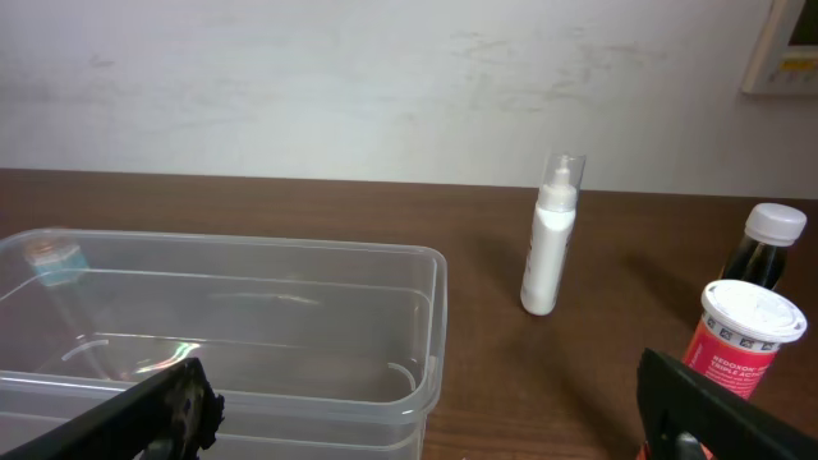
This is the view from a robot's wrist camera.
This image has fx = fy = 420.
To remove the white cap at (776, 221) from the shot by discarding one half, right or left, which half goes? right
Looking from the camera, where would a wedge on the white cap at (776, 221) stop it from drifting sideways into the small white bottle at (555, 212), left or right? left
